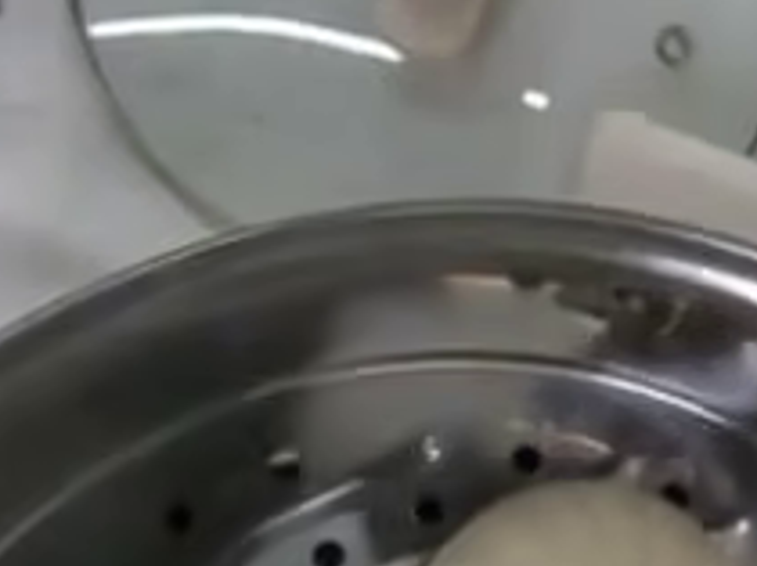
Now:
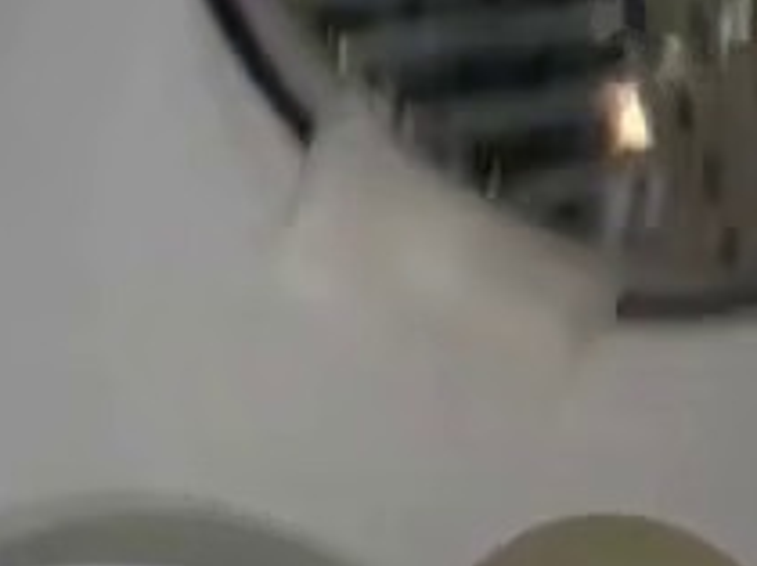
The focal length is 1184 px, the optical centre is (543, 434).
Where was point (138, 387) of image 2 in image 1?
out of view
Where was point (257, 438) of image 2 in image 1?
out of view
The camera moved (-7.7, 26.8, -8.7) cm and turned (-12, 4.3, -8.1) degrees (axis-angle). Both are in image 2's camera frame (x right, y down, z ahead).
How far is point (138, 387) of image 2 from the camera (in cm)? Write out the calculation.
Match in image 1: out of view, so can't triangulate
Estimated depth ≈ 44.5 cm
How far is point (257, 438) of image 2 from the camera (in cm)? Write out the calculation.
Match in image 1: out of view, so can't triangulate
Estimated depth ≈ 45.6 cm
